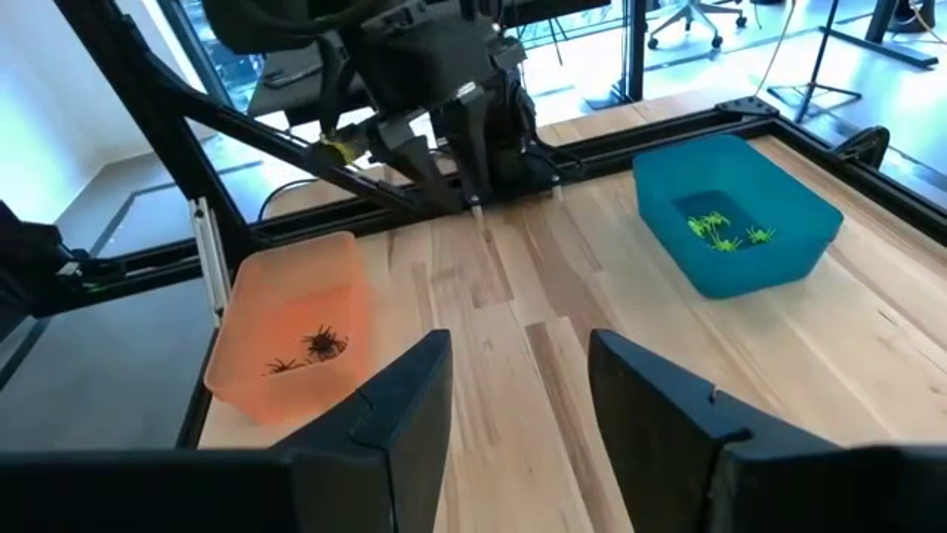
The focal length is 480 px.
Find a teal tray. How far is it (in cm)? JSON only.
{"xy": [705, 176], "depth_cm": 57.2}
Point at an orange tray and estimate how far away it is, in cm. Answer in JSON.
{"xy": [281, 376], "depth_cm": 39.2}
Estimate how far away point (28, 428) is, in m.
1.599
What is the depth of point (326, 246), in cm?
52.7
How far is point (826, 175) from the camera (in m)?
0.567
